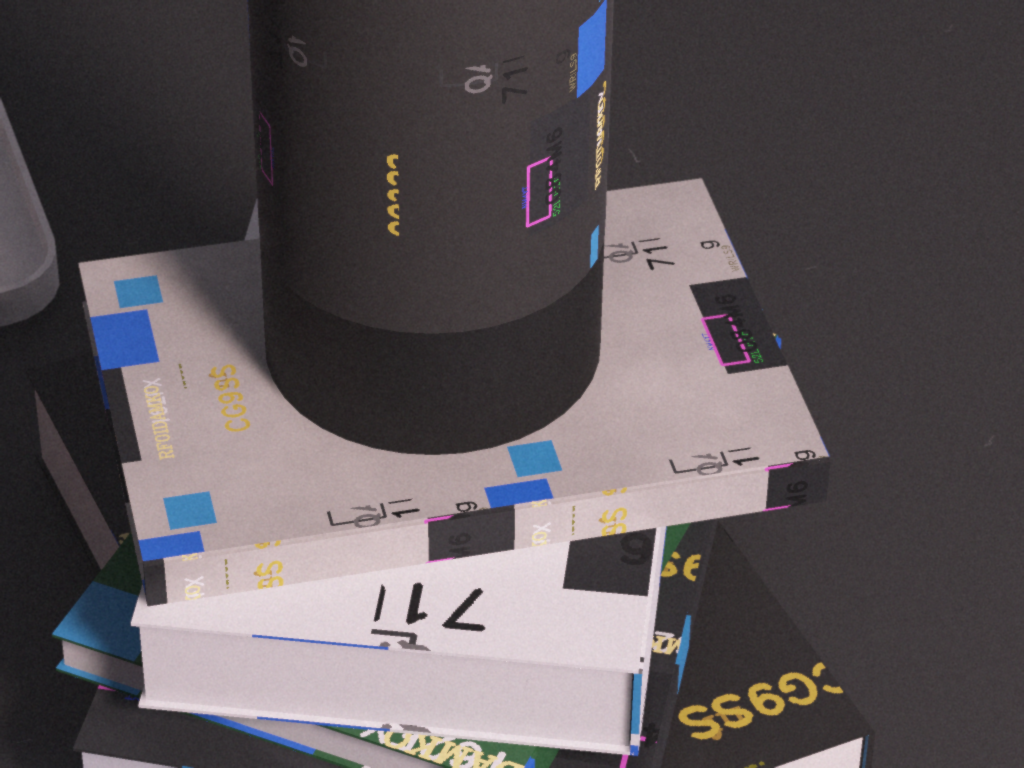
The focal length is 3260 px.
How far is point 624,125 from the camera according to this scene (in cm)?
110.6

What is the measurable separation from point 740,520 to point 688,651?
0.316 ft

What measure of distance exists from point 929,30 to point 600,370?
1.145 feet

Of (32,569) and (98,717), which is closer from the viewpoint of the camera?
(98,717)

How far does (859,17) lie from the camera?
45.53 inches

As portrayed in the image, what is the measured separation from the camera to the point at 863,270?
1.05m

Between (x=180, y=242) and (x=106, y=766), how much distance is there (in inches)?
10.54

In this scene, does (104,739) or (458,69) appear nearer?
(458,69)

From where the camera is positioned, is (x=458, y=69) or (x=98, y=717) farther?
(x=98, y=717)

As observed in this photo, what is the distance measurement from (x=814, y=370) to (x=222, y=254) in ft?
0.71

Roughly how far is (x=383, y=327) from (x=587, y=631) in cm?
8.9

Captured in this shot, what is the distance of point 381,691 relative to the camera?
805mm

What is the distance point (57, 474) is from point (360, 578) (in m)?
0.18

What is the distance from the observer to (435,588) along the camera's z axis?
807 mm

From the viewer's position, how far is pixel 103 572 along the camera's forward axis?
853mm

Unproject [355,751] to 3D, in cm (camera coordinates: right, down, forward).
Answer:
(-3.9, 9.2, 81.7)

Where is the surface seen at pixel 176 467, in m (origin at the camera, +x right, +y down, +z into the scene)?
(-0.084, 0.021, 0.818)

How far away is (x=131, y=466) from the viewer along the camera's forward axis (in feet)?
2.68

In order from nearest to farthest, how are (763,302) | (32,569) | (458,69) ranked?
(458,69) → (32,569) → (763,302)

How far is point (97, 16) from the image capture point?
1.15m

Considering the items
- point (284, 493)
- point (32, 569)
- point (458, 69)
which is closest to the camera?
point (458, 69)

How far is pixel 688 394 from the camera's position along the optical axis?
84.1 cm

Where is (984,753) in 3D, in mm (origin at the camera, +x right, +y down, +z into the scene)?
(129, 101, 889)
